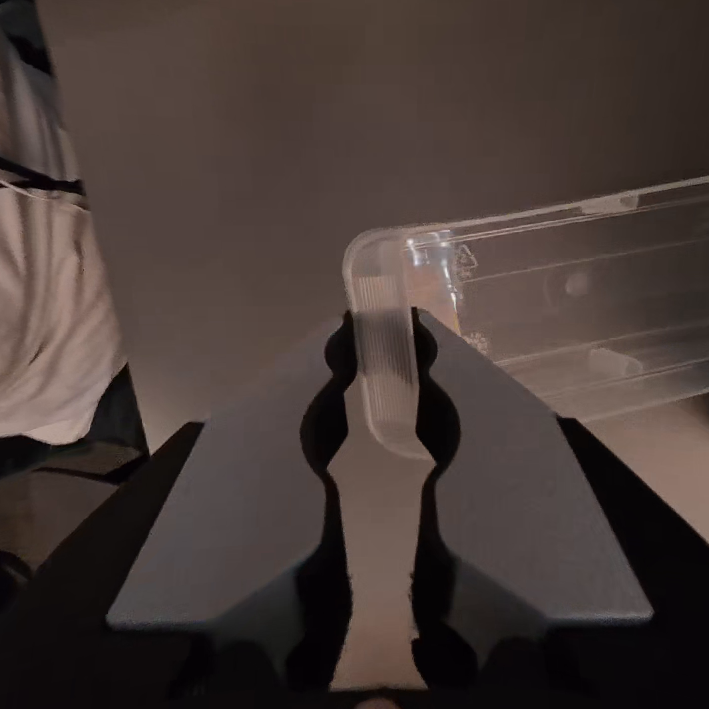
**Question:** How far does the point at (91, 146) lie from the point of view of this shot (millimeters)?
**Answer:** 357 millimeters

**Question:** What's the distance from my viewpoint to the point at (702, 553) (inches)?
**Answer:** 2.7 inches

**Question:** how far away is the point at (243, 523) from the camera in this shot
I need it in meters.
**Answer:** 0.077 meters

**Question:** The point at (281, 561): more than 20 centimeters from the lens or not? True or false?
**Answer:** false

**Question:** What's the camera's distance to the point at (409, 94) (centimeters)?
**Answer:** 27.5 centimeters

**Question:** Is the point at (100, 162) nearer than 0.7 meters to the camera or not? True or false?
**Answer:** true

